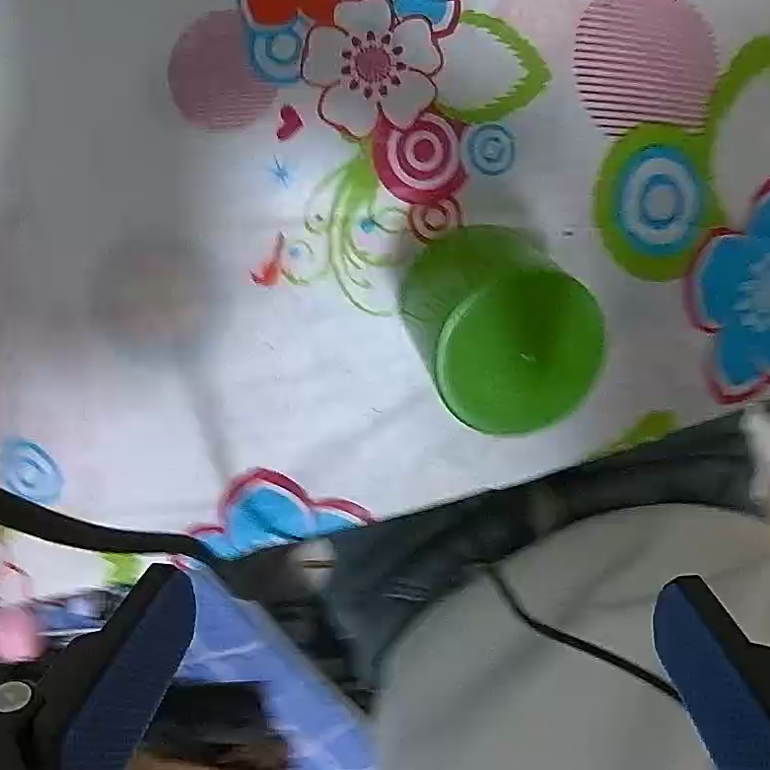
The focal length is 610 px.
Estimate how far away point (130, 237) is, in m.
0.168
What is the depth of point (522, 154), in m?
0.177
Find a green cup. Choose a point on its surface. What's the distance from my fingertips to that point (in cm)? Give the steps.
Where the fingertips would meet: at (418, 563), depth ≈ 13.1 cm
Green cup: at (510, 337), depth ≈ 15.4 cm
Ahead = object depth − fingertip depth = 15.4 − 13.1 = 2.3 cm
Right of the fingertips ≈ 2.3 cm
Down from the fingertips ≈ -5.2 cm
Distance = √(ahead² + right² + down²) = √(2.3² + 2.3² + (-5.2)²) = 6.1 cm
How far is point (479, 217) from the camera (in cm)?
18.4
